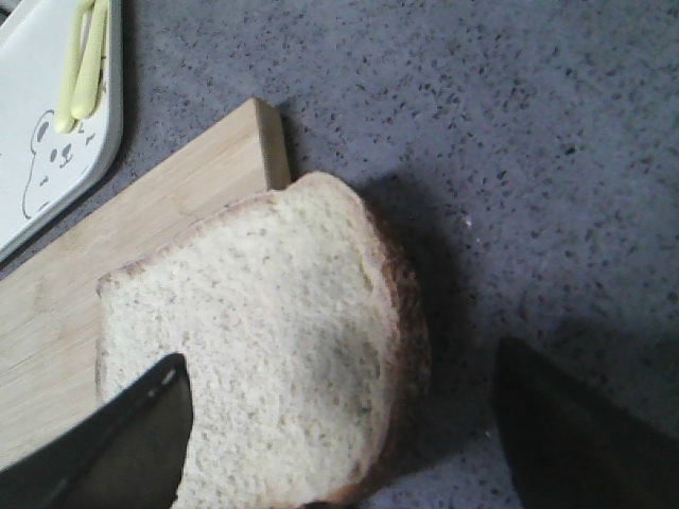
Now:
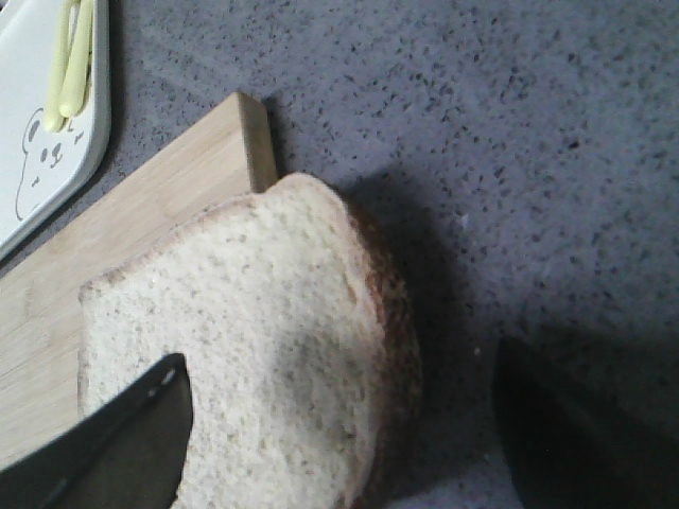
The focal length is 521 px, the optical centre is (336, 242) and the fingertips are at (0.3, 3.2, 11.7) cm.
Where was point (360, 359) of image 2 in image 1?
[376, 340]
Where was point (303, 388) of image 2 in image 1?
[322, 368]
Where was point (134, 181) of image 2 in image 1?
[148, 181]
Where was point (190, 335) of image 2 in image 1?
[210, 322]
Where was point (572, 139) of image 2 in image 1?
[569, 145]
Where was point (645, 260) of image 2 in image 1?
[633, 254]
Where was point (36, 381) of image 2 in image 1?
[46, 373]
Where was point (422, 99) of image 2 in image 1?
[431, 107]
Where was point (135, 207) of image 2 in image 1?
[150, 205]
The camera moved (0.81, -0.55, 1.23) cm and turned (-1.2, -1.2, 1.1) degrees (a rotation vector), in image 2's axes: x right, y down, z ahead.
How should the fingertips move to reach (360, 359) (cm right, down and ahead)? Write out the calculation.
Match in image 1: (376, 340)
Lens distortion: small
With the camera's turn undone = (376, 340) rotated by (1.2, 1.2, -1.1) degrees = (389, 328)
Shift in y = 328 − 359 = -31 px
Pixels from centre = 328 − 242 = 86 px
Depth = (focal length × move down − pixels from centre × move ahead) / shift = (521 × (-0.55) − 86 × 1.23) / (-31) = (-286.55 − 105.78) / (-31) = -392.33 / (-31) = 12.7 cm
Right of the camera = (x − centre x) × depth / focal length = (360 − 336) × 12.7 / 521 = 0.6 cm
Down from the camera = (y − centre y) × depth / focal length = (359 − 242) × 12.7 / 521 = 2.9 cm
Offset = (right, down, depth) − fingertips = (0.6, 2.9, 12.7) − (0.3, 3.2, 11.7) = (0.3, -0.3, 1.0) cm
Between the fingers? maybe
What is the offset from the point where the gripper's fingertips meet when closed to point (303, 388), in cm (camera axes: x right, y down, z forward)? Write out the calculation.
Match in image 1: (322, 368)
Lens distortion: small
With the camera's turn undone = (322, 368) rotated by (1.2, 1.2, -1.1) degrees = (335, 357)
Shift in x = 335 − 303 = 32 px
Pixels from centre = 335 − 336 = -1 px
Depth = (focal length × move right − pixels from centre × move ahead) / shift = (521 × 0.81 − (-1) × 1.23) / 32 = (422.01 − (-1.23)) / 32 = 423.24 / 32 = 13.2 cm
Right of the camera = (x − centre x) × depth / focal length = (303 − 336) × 13.2 / 521 = -0.8 cm
Down from the camera = (y − centre y) × depth / focal length = (388 − 242) × 13.2 / 521 = 3.7 cm
Offset = (right, down, depth) − fingertips = (-0.8, 3.7, 13.2) − (0.3, 3.2, 11.7) = (-1.1, 0.5, 1.5) cm
Between the fingers? maybe
